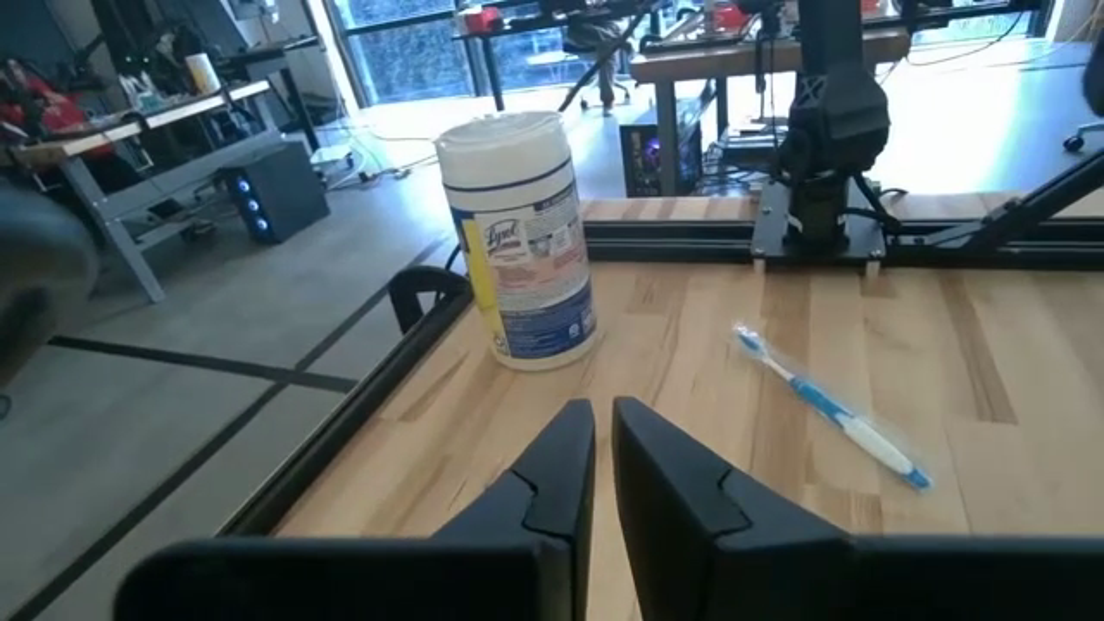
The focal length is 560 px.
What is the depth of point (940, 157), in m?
2.60
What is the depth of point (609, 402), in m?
0.46
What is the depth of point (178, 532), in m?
1.57
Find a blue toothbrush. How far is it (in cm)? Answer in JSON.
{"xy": [853, 423], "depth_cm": 38.8}
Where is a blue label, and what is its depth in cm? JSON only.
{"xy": [545, 330], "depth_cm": 48.6}
